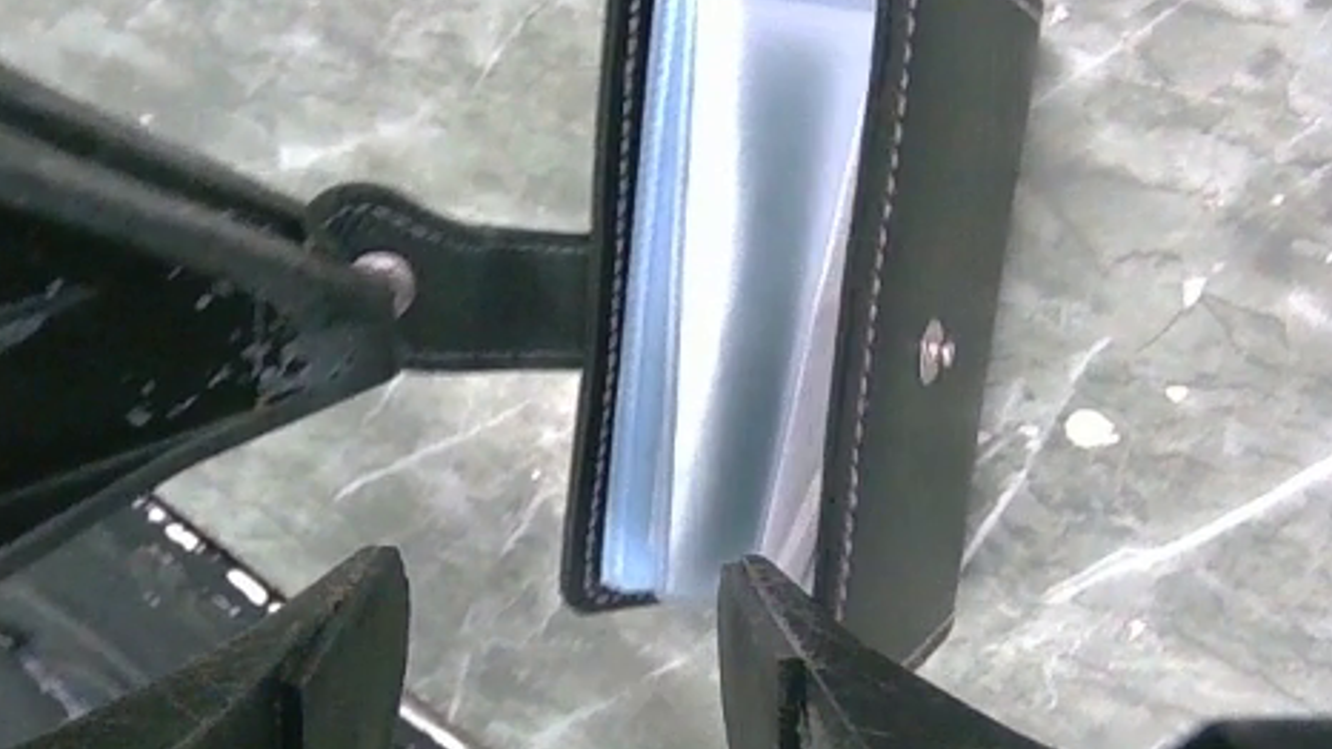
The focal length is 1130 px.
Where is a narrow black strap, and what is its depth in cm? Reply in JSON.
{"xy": [484, 293], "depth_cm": 14.9}
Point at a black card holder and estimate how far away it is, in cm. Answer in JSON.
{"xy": [927, 275], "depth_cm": 15.7}
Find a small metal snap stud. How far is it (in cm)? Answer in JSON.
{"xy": [941, 353], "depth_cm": 16.5}
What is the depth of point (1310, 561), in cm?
19.2
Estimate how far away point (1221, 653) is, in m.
0.200
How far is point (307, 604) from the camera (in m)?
0.124
